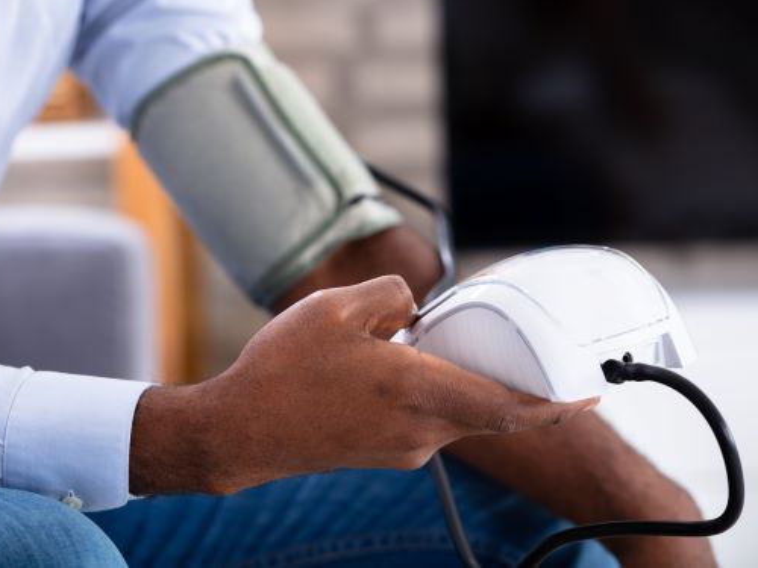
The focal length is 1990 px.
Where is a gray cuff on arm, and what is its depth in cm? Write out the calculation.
Pixel: (258, 170)
Edge pixels: (173, 79), (331, 252)
Size in the image = √((331 − 173)² + (252 − 79)²) = 234 px
Real size ≈ 16.2 cm
Depth = focal length × real size / size in the image = 1990 × 16.2 / 234 = 137.8 cm
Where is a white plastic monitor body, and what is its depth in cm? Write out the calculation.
Pixel: (555, 323)
Edge pixels: (394, 338), (679, 317)
Size in the image = √((679 − 394)² + (338 − 317)²) = 286 px
Real size ≈ 15.1 cm
Depth = focal length × real size / size in the image = 1990 × 15.1 / 286 = 105.1 cm
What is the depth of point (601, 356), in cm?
103.4
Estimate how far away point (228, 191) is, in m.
1.376
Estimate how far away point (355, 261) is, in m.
1.388
